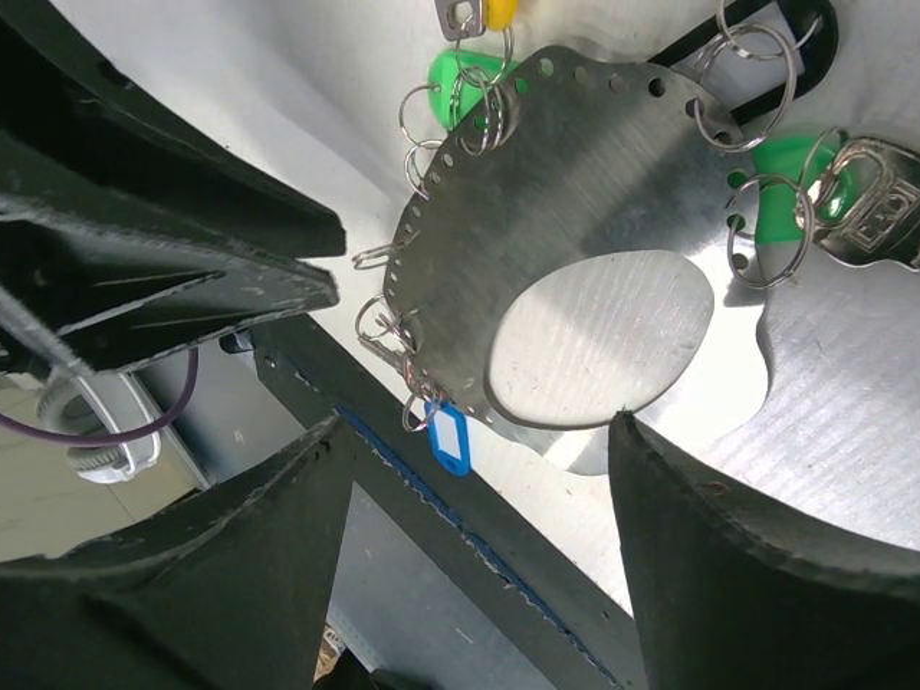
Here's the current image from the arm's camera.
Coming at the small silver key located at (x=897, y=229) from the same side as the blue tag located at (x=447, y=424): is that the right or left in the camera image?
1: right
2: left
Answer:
2: left
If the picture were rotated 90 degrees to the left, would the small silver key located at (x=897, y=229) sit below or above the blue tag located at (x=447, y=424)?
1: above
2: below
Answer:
1: above
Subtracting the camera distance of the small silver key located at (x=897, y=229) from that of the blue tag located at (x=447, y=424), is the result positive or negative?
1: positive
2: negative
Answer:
1: positive
